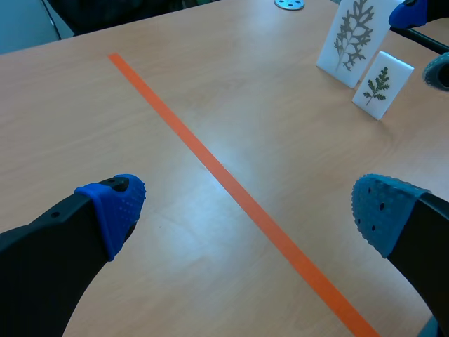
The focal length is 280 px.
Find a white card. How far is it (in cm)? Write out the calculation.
Position in the image: (389, 73)
Edges: (365, 111), (397, 59)
Size in pixels = √((397 - 365)² + (111 - 59)²) = 61 px
Physical size ≈ 8.8 cm
Depth = focal length × physical size / size in pixels = 280 × 8.8 / 61 = 40.4 cm
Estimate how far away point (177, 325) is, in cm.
25.1
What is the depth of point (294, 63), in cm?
49.9
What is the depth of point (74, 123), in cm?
38.1
